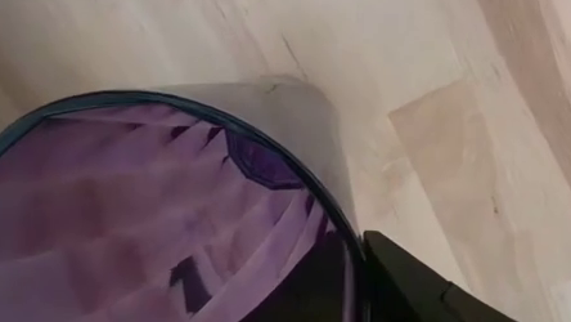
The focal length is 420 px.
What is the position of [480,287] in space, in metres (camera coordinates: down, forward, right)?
(0.084, 0.262, 0.129)

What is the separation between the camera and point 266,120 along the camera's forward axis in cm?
24.2

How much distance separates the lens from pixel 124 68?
24.0 centimetres

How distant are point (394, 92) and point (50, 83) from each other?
0.193 meters

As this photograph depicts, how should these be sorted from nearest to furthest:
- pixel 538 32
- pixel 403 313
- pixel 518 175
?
pixel 403 313
pixel 538 32
pixel 518 175

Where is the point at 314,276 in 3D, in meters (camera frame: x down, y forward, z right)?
(0.022, 0.077, 0.006)

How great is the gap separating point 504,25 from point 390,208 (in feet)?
0.394

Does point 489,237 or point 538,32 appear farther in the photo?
point 489,237

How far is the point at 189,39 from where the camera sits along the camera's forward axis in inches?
9.14

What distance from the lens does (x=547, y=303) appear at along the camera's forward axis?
0.262 meters

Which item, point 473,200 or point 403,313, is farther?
point 473,200

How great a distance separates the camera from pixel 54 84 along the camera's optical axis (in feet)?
0.806

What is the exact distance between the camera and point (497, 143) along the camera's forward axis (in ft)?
0.767

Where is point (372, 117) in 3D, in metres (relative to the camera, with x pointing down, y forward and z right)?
(-0.025, 0.236, 0.050)

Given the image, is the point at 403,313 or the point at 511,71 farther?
the point at 511,71

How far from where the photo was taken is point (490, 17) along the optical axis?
21.4cm

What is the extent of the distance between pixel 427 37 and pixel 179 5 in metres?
0.133

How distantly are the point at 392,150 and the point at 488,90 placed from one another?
62 millimetres

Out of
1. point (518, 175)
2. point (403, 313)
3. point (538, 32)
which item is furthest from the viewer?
point (518, 175)

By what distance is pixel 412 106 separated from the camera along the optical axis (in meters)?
0.232

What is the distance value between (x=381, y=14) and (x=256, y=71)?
0.074m

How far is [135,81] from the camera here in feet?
0.792

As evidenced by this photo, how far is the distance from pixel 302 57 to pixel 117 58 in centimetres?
10.2
